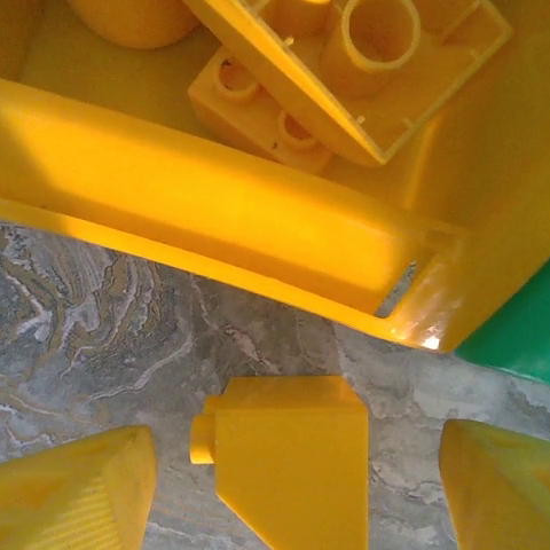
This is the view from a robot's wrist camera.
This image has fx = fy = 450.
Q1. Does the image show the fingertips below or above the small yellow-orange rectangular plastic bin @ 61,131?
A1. below

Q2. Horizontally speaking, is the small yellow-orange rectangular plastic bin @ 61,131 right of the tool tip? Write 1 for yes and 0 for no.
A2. 0

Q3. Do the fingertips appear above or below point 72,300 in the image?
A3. below

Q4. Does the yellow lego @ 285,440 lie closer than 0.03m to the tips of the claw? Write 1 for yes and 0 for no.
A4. 1

